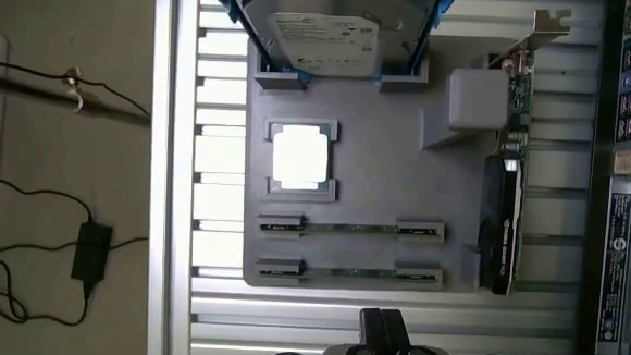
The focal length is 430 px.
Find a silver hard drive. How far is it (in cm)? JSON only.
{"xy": [326, 36], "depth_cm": 25.1}
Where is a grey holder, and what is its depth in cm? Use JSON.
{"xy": [370, 168], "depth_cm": 34.6}
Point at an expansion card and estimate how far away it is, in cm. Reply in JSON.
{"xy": [502, 228], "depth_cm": 27.5}
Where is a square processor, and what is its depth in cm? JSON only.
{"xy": [299, 159], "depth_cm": 33.3}
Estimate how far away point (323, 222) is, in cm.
34.8
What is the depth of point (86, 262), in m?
1.201
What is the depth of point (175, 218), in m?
0.361
